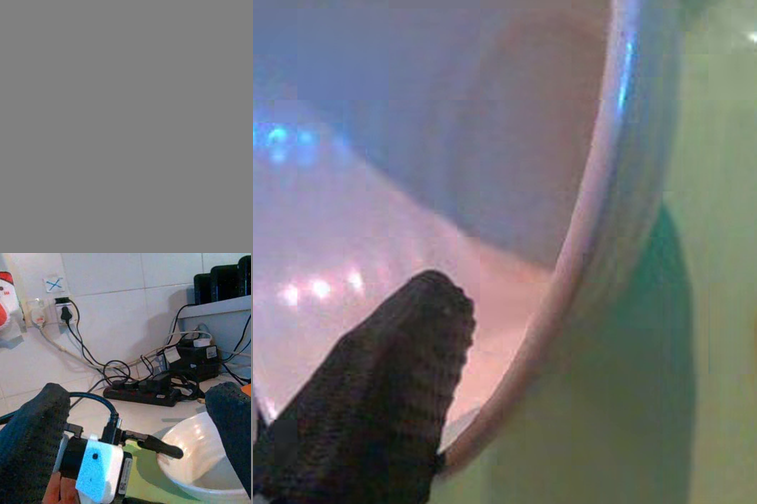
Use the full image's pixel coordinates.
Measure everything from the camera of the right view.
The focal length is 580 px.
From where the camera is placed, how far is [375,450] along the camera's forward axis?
0.229ft

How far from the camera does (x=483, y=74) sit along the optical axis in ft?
0.544

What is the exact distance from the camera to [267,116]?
0.589 feet

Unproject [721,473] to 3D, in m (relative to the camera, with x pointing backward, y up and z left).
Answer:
(-0.105, -0.043, -0.042)

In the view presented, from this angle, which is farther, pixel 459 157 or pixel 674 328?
pixel 459 157

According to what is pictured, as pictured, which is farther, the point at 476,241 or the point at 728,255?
the point at 476,241

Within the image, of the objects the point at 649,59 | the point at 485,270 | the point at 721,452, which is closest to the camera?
the point at 649,59

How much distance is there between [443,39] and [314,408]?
0.127m

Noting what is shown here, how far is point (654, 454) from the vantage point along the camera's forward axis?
0.119 metres

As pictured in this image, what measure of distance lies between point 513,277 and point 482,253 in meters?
0.016

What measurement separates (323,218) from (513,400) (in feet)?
0.379

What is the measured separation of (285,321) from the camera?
0.536ft

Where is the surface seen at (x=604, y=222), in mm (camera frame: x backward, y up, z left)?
(-61, 3, -11)

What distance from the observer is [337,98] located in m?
0.180

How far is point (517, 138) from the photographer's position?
0.157 m

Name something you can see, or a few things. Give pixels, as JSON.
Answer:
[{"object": "plate", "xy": [529, 103]}]

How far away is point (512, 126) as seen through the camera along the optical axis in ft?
0.522
